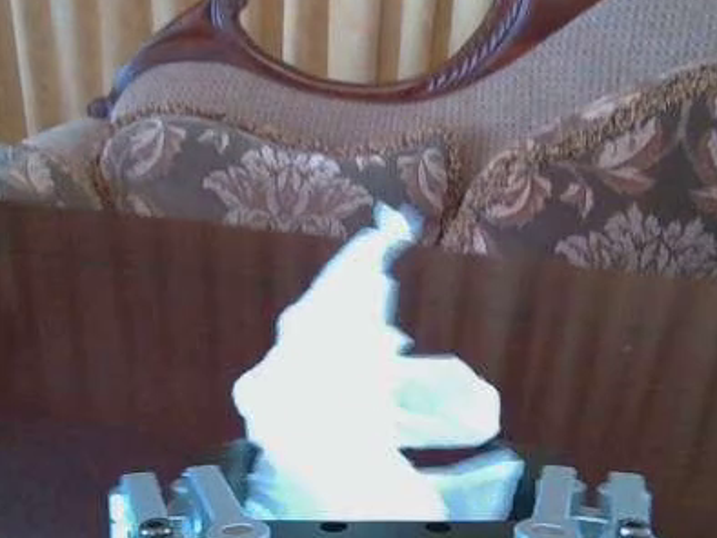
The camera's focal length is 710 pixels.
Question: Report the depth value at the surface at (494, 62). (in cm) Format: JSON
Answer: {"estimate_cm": 148.3}

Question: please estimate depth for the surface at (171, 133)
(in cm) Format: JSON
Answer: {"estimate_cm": 135.9}

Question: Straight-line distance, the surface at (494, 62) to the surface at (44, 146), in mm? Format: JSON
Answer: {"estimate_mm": 922}

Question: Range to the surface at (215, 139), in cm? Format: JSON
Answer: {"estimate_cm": 136.9}

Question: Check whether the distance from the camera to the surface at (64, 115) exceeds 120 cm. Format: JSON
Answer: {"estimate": true}

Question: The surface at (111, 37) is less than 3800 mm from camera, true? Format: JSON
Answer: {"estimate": true}

